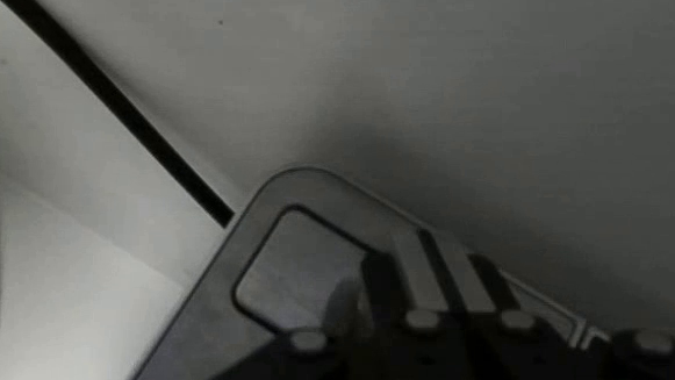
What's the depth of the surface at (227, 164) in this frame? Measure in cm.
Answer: Estimated at 26.4 cm.
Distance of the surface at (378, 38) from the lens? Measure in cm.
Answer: Depth: 16.2 cm.
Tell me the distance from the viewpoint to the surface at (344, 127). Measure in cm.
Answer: Maybe 20.1 cm.
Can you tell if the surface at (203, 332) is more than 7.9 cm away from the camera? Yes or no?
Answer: Yes
